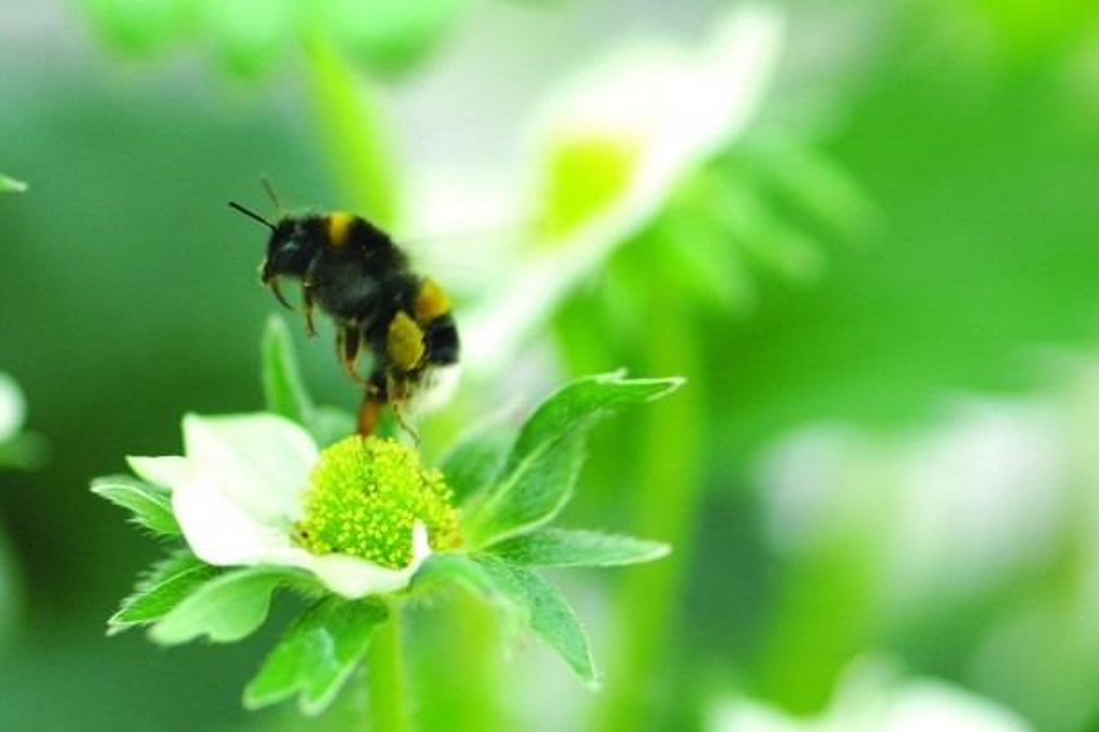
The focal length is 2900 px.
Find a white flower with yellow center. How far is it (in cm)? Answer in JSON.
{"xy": [305, 502], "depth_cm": 16.1}
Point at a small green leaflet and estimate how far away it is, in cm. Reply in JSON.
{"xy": [551, 455], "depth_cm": 15.9}
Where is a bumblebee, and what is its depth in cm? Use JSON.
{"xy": [365, 307], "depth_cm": 17.1}
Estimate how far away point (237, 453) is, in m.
0.162
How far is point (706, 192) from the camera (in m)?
0.233
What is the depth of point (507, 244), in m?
0.255
